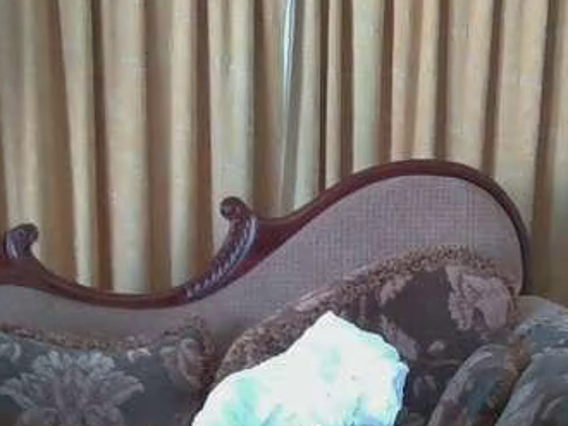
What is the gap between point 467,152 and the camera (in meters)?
2.361

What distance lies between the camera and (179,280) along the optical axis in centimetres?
236.0

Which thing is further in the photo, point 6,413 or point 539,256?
point 539,256

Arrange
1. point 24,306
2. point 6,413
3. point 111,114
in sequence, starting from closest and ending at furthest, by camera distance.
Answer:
point 6,413, point 24,306, point 111,114

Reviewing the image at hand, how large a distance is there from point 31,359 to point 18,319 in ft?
0.618

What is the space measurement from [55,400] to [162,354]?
0.262 m

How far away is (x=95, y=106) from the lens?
7.615 ft

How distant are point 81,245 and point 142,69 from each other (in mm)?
626

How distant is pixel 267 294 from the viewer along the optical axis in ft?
5.799

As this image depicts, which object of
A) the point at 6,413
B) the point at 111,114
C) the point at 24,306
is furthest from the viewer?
the point at 111,114

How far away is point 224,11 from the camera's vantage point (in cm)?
229.3

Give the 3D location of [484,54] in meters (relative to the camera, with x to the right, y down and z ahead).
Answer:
(0.685, -0.536, 2.346)

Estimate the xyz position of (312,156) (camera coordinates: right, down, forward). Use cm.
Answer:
(9.8, -18.9, 233.0)

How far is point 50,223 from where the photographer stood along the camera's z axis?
234.7cm

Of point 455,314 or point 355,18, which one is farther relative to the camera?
point 355,18

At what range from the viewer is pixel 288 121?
231.8cm

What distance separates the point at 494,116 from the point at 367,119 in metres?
0.449

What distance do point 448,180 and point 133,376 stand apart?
0.947 meters

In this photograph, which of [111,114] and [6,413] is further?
[111,114]

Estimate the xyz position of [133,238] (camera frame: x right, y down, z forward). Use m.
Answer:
(-0.514, 0.092, 2.331)

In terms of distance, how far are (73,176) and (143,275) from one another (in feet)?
1.338

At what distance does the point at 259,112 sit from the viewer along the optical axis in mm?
2311

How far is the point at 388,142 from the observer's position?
2.390 meters
